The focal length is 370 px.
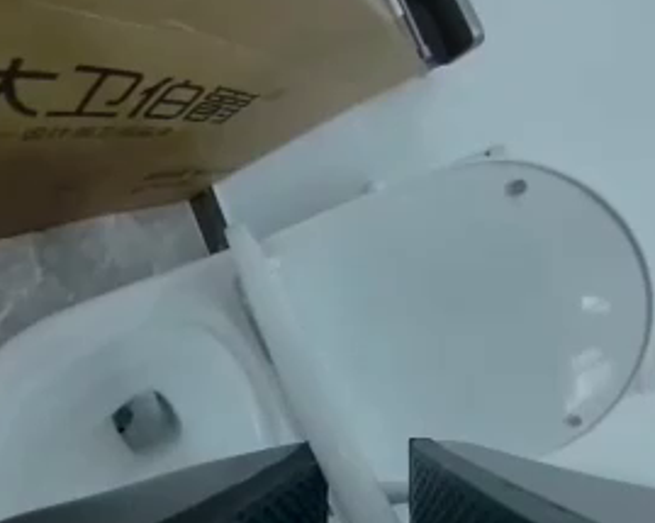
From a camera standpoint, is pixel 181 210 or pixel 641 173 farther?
pixel 181 210

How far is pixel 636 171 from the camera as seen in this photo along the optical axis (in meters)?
0.47

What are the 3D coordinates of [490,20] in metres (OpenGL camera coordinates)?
(0.265, 0.407, -0.513)

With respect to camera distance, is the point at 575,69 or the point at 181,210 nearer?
the point at 575,69

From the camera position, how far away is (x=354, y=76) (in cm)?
50.3

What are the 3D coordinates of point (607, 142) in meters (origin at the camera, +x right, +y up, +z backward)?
(0.452, 0.197, -0.484)

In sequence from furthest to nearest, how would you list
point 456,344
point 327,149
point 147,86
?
point 327,149 → point 456,344 → point 147,86

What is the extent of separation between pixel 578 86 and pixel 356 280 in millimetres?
488

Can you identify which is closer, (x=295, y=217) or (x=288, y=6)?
(x=288, y=6)

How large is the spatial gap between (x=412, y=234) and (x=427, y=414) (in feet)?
0.70

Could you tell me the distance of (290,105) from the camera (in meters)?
0.54

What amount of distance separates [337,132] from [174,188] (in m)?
0.35

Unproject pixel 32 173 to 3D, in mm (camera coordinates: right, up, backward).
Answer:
(-349, 102, -374)

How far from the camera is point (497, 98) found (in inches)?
21.45

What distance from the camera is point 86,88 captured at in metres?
0.28

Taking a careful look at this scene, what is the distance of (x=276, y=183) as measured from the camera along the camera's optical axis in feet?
2.53

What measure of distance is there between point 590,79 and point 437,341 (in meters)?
0.50

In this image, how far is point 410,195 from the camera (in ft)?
1.17

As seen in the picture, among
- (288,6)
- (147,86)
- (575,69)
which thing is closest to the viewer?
(288,6)

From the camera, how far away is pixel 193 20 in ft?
0.86

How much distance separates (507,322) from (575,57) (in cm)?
46.6

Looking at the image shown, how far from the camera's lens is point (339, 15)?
32.8 centimetres

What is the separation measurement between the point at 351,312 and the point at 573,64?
1.743 ft
